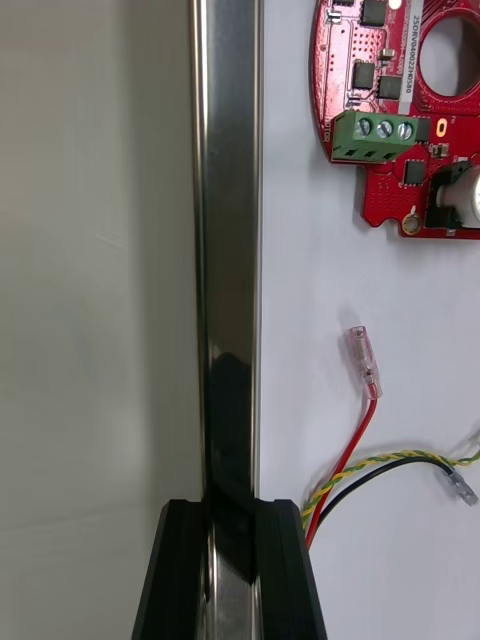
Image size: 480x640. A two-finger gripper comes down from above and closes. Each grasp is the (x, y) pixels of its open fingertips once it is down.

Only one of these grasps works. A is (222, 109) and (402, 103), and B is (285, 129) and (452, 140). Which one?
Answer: B

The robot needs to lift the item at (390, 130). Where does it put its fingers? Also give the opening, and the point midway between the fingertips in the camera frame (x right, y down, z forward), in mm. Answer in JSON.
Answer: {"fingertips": [[368, 191], [377, 74]], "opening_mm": 37, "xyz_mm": [49, -64, 136]}

